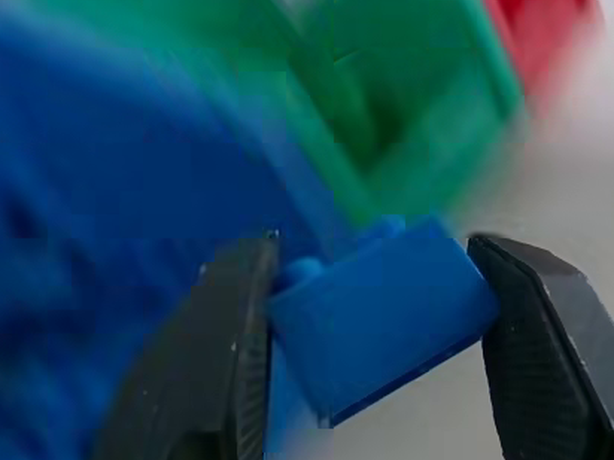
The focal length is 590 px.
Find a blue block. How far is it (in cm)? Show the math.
Position in the image: (361, 325)
Edge pixels: (287, 360), (466, 255)
Span in the image = sqrt((466 - 287)^2 + (360 - 255)^2) = 208 px
Physical span ≈ 3.1 cm
Distance = focal length * physical span / span in the image = 590 * 3.1 / 208 = 8.8 cm
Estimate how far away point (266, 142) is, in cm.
15.5
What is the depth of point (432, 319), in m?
0.09
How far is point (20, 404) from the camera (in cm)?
17.6
